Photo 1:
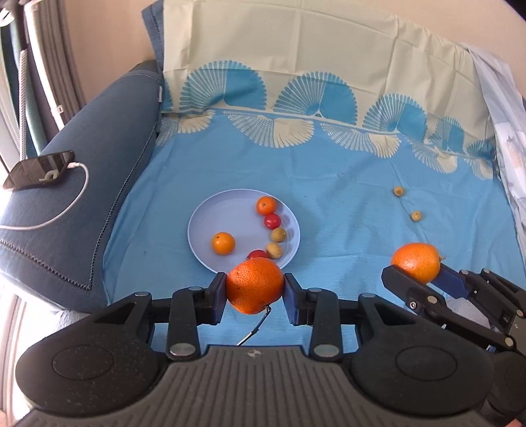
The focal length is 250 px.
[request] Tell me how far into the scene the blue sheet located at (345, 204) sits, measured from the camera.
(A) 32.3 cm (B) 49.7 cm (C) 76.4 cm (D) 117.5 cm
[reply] (B)
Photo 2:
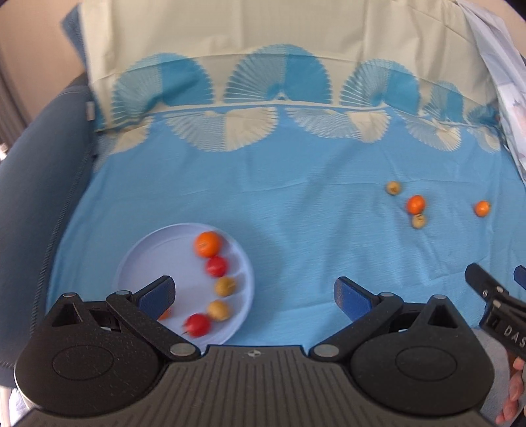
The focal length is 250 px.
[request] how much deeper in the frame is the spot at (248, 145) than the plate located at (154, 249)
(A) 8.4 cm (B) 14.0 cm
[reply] (B)
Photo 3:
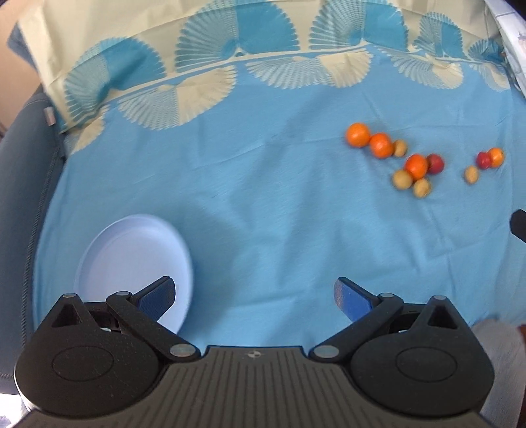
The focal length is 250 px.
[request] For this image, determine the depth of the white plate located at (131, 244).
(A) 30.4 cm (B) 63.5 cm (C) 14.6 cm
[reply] (A)
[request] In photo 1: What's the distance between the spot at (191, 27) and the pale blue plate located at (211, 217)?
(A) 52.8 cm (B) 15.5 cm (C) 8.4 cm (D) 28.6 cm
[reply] (A)
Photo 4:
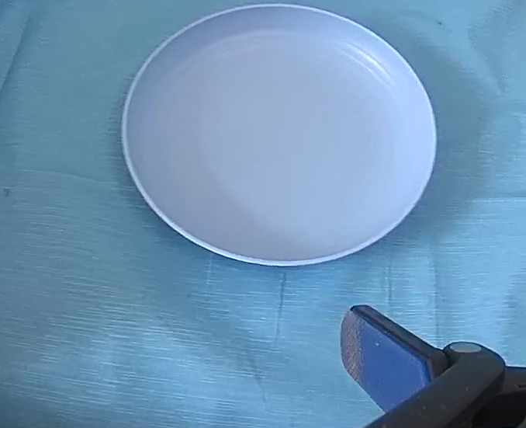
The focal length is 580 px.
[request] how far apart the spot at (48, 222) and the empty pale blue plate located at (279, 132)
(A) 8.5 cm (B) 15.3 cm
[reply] (B)
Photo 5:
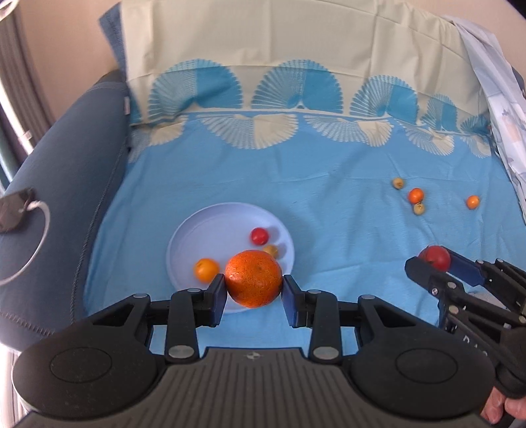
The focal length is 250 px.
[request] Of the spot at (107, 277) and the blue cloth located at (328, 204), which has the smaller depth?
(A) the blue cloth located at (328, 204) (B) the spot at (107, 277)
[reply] (B)
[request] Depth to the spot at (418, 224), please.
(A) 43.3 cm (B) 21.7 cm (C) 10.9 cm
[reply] (A)
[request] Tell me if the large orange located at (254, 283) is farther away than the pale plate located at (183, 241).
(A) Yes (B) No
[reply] (B)
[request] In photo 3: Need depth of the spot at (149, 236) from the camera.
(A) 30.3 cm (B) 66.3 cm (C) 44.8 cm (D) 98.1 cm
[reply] (A)
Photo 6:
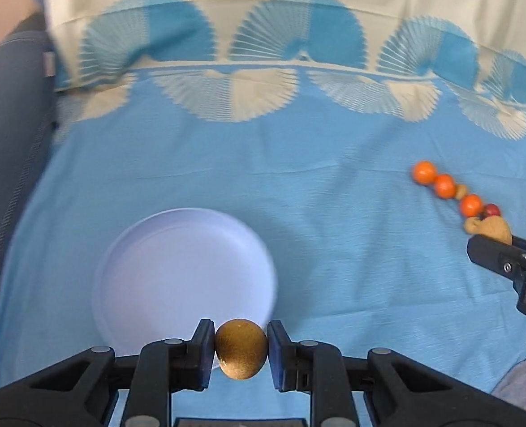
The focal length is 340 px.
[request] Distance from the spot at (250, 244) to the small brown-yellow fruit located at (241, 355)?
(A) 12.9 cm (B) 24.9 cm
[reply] (B)
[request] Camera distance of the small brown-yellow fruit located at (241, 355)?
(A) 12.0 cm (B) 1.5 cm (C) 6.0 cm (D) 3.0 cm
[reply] (A)
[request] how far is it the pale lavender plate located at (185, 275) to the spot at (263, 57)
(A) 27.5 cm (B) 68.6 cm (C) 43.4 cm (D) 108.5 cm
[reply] (C)
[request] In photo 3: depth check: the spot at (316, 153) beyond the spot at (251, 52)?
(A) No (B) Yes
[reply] (A)
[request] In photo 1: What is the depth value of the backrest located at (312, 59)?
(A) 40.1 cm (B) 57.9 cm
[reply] (B)
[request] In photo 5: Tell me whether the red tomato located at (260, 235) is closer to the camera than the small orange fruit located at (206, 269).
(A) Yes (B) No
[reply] (B)
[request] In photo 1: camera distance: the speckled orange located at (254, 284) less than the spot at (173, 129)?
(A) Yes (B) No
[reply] (A)
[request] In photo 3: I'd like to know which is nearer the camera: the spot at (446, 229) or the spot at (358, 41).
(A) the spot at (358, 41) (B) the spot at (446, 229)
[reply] (B)
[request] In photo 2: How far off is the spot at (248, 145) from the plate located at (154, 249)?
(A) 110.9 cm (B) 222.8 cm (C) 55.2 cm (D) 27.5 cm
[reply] (D)
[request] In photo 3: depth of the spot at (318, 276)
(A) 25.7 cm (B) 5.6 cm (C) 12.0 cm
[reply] (A)
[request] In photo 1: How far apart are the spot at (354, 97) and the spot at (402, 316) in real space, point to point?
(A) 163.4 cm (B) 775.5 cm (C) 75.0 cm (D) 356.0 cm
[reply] (C)
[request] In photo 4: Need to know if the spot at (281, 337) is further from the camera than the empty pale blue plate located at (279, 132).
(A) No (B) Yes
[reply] (A)
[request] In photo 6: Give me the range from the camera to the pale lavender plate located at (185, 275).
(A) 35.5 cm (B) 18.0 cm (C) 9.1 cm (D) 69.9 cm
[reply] (A)
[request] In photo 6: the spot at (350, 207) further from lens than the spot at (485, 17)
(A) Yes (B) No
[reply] (B)
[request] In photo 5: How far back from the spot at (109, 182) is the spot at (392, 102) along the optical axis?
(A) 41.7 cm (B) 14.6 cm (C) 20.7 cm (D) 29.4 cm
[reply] (C)
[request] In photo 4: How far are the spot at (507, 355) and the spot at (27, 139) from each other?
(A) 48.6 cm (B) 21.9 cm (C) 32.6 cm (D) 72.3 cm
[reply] (C)
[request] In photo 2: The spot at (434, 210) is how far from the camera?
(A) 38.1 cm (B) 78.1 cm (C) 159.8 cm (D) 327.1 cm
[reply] (A)
